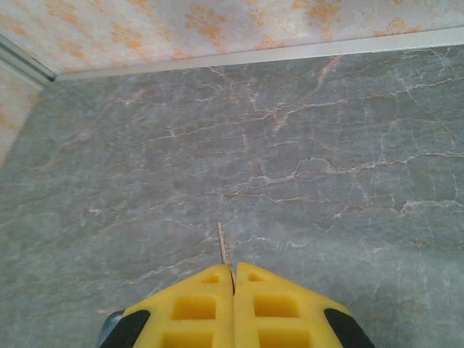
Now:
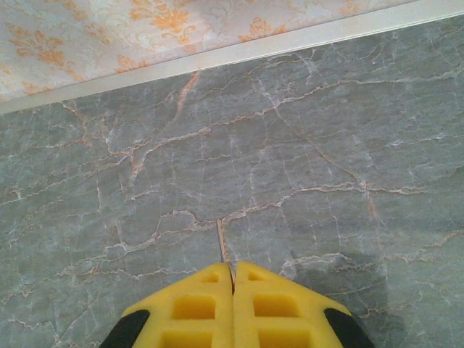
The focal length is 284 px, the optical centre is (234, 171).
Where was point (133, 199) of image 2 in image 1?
[275, 145]
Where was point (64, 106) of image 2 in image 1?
[212, 70]
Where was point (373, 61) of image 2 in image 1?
out of view
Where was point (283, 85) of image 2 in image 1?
[417, 74]
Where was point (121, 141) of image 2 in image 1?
[265, 102]
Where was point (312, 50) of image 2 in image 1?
[447, 48]
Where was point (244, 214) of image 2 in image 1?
[374, 166]
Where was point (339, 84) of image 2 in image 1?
out of view
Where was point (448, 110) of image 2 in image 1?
out of view
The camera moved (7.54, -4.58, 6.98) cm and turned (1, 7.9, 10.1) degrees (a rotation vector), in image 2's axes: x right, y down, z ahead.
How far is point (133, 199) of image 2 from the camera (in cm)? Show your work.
Same point in image 1: (275, 145)
Lens distortion: small
Without the rotation = (275, 145) rotated by (-1, -7.9, -10.1) degrees = (231, 147)
Shift in x = 231 - 133 = 98 px
Pixels from centre = 231 - 234 = -3 px
Depth = (focal length × move right - pixels from centre × move ahead) / shift = (284 × 7.54 - (-3) × 6.98) / 98 = (2141.36 - (-20.94)) / 98 = 2162.3 / 98 = 22.1 cm
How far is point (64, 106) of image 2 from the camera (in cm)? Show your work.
Same point in image 1: (212, 70)
Lens distortion: small
Without the rotation = (212, 70) rotated by (-1, -7.9, -10.1) degrees = (155, 82)
Shift in x = 155 - 64 = 91 px
Pixels from centre = 155 - 234 = -79 px
Depth = (focal length × move right - pixels from centre × move ahead) / shift = (284 × 7.54 - (-79) × 6.98) / 91 = (2141.36 - (-551.42)) / 91 = 2692.78 / 91 = 29.6 cm
